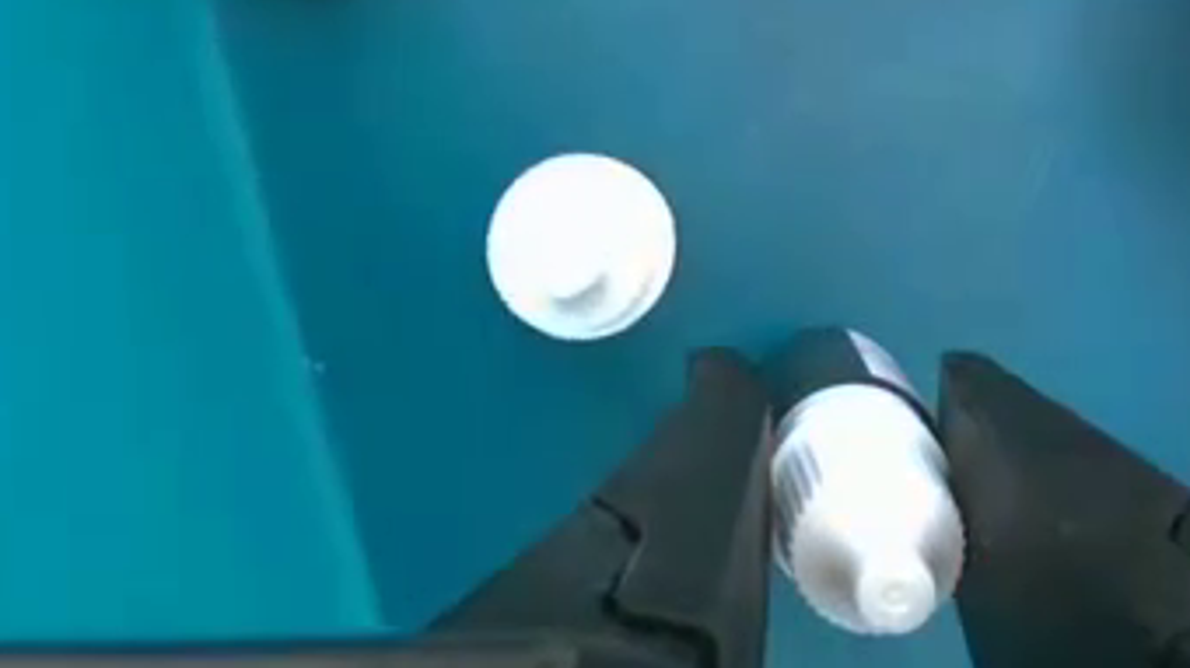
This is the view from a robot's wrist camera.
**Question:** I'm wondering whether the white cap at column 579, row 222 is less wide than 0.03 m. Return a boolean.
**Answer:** true

